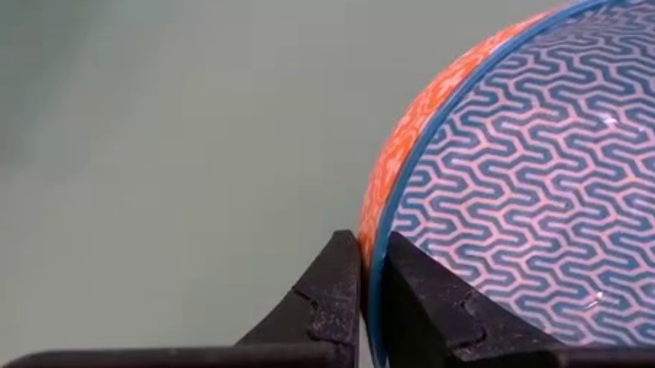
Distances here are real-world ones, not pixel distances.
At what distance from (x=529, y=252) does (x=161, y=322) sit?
8.52 inches

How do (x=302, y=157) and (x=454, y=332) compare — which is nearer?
(x=454, y=332)

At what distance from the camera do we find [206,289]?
0.277 metres

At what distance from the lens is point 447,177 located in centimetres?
12.0

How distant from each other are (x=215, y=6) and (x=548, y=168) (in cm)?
23.1

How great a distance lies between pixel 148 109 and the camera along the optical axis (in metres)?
0.274

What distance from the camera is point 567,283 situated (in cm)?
12.8

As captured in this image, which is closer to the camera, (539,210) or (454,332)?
(454,332)

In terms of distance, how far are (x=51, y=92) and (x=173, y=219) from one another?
0.099 m

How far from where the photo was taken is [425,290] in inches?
2.97

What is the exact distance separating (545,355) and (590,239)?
10.5 cm

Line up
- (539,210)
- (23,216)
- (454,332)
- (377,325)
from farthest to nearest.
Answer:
(23,216) > (539,210) > (377,325) > (454,332)

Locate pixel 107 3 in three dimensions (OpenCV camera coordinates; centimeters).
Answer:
(-13.0, -10.7, 27.3)

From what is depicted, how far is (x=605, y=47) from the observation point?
119 mm

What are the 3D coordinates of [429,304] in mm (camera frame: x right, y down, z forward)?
(15, 18, 70)

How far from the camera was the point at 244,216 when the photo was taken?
28.3 centimetres

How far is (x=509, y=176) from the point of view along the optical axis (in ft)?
0.408

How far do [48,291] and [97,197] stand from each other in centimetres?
5.7

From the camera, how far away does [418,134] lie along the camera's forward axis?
101 millimetres

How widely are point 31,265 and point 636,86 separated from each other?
28.7 cm

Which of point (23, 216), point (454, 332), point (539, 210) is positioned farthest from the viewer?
point (23, 216)

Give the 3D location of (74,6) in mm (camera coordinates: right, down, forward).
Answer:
(-148, -104, 269)
